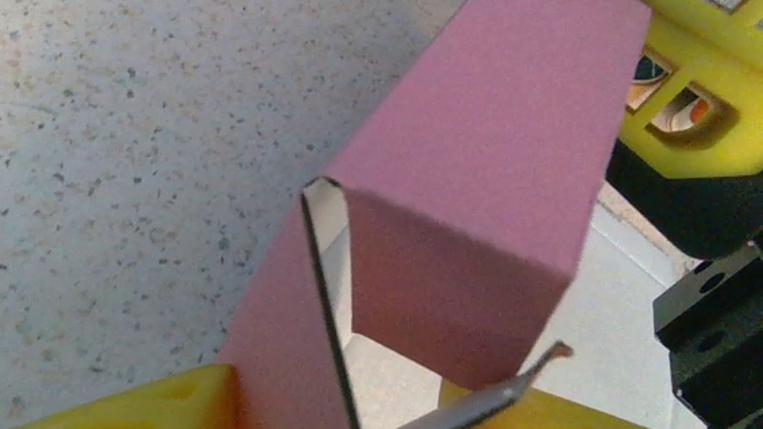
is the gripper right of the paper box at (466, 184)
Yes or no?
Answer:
no
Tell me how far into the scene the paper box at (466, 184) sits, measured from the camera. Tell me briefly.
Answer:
About 5.7 cm from the camera.
